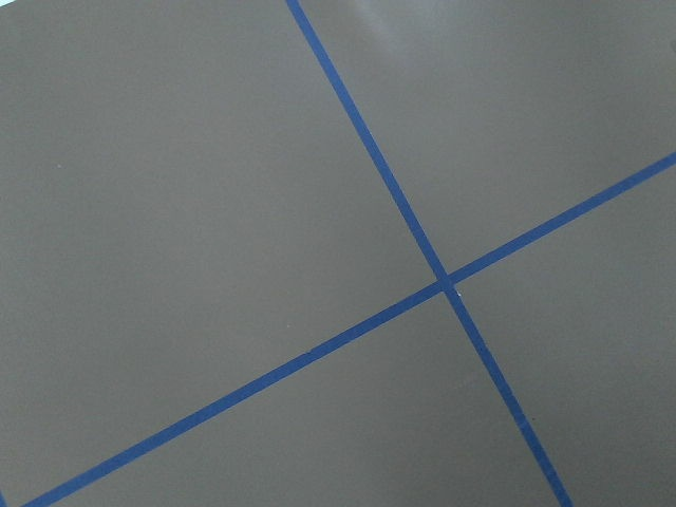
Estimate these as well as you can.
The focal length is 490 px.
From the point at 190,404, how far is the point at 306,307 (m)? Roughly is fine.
0.12 m
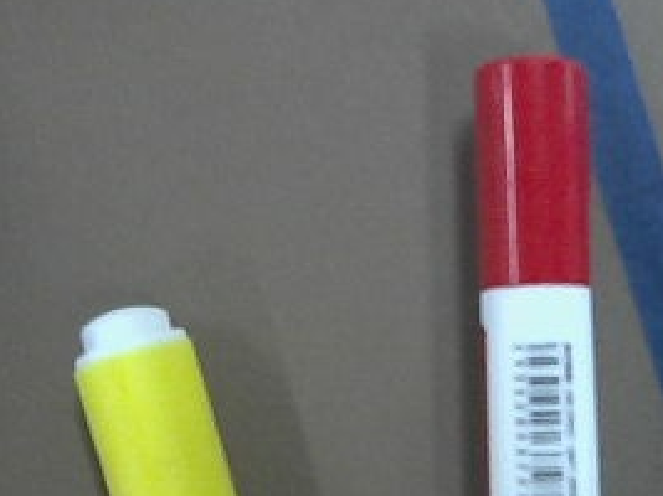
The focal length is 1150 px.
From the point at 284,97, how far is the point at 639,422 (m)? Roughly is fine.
0.08 m
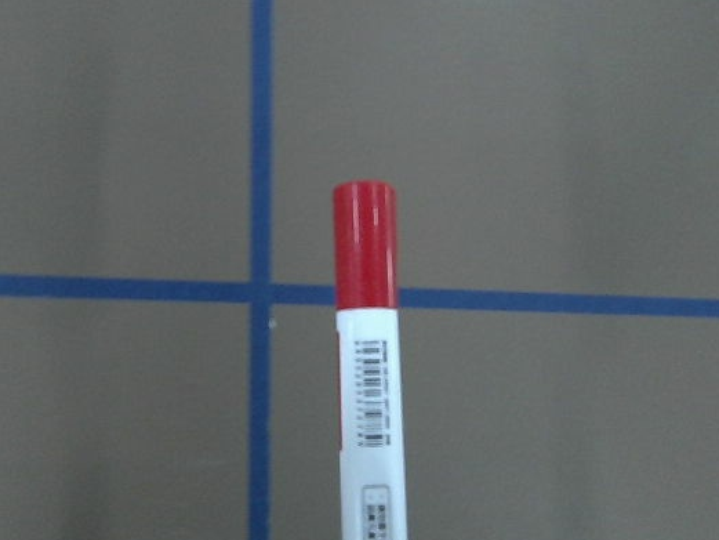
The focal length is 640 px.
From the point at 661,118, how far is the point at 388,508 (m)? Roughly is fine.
0.29 m
